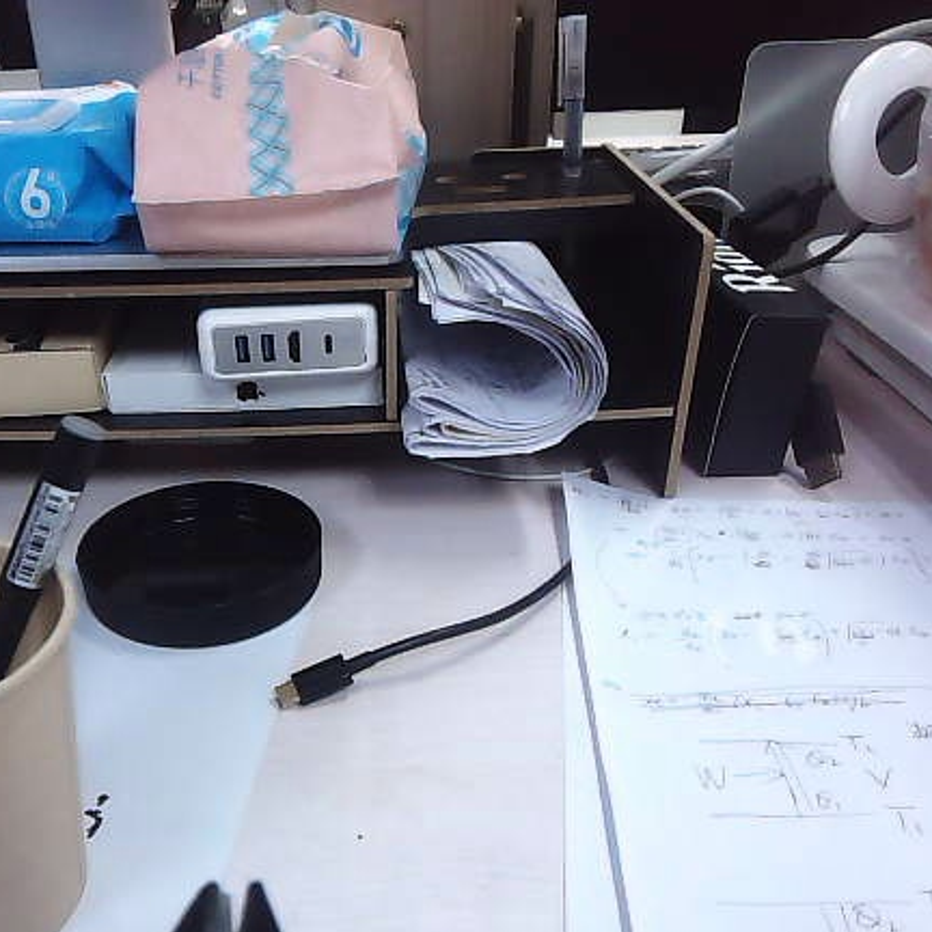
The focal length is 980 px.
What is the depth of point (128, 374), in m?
0.444
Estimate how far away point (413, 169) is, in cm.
41.4
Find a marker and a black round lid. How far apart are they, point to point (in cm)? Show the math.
Marker: at (72, 454), depth ≈ 22.2 cm
Black round lid: at (201, 562), depth ≈ 40.7 cm
Offset in the image plane ≈ 3.4 cm
Depth offset = 40.7 - 22.2 = 18.5 cm
Straight-line distance = √(offset in the image plane² + depth offset²) = √(3.4² + 18.5²) = 18.8 cm
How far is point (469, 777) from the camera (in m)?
0.305
